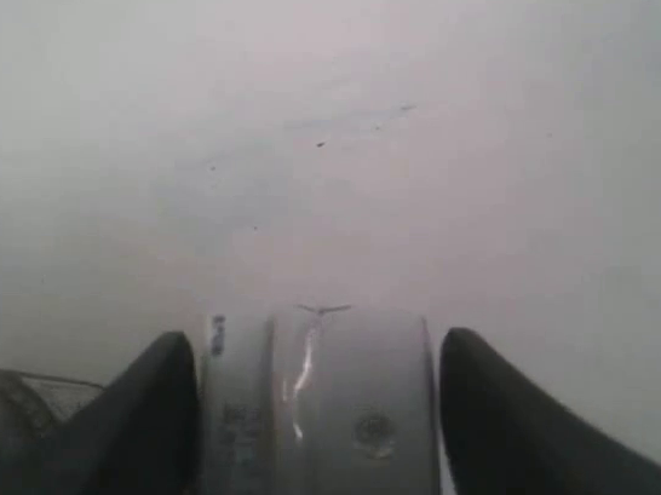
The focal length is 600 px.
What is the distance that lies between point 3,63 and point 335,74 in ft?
0.465

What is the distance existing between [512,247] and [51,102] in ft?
0.632

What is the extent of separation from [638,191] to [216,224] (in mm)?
157

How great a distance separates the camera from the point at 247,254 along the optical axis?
0.222 meters

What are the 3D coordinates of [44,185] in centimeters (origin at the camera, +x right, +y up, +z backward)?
(-11.3, 2.4, -23.2)

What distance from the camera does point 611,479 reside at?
2.87 inches

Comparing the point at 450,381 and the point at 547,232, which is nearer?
the point at 450,381

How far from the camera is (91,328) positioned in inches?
8.49

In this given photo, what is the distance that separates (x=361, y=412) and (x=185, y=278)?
136 mm

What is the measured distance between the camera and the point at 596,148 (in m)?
0.231

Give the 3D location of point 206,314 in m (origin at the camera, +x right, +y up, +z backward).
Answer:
(-0.045, -0.024, -0.216)

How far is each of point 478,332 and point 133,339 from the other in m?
0.122

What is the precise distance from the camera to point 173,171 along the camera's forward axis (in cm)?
23.3

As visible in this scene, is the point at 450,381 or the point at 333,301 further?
the point at 333,301

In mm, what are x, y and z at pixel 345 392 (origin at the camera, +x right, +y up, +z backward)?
(2, -24, -98)

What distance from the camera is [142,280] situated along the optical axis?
220mm

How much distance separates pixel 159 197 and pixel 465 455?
172mm

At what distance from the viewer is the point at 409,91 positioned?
241 mm

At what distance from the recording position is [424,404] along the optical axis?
106 mm

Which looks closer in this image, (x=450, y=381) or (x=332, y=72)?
(x=450, y=381)

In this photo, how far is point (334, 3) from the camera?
0.255 m
